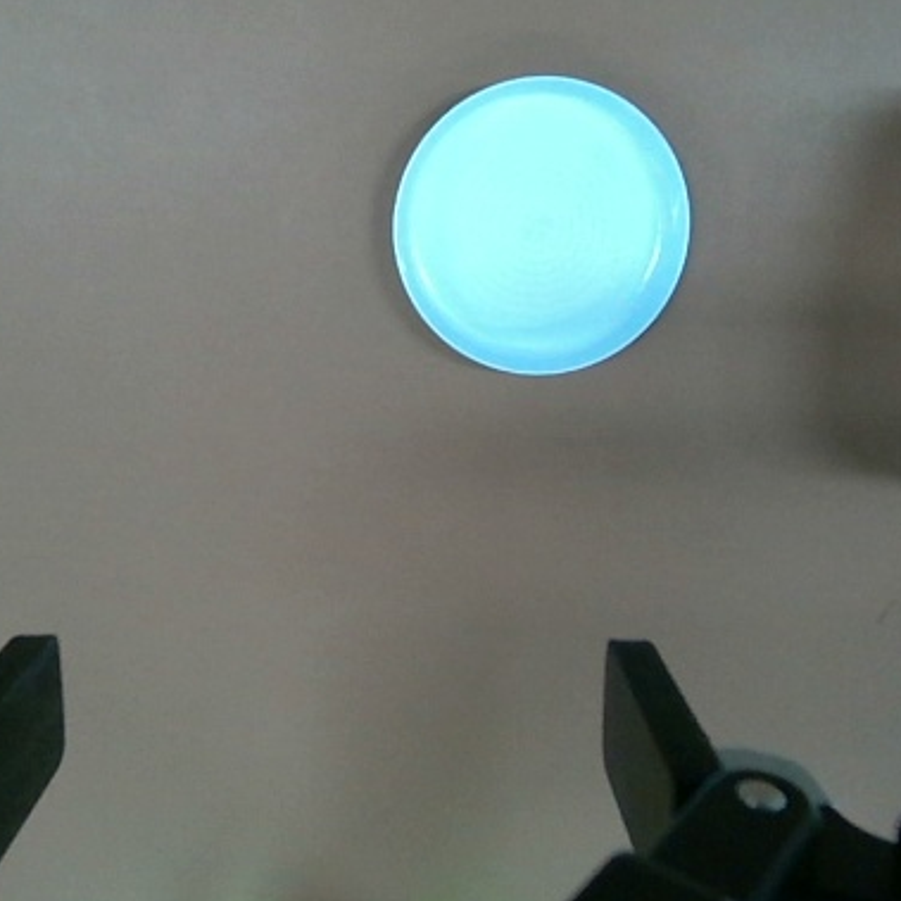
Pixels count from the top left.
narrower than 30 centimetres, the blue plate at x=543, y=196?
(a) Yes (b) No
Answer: (a) Yes
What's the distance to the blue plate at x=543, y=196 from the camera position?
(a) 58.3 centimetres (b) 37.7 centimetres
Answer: (a) 58.3 centimetres
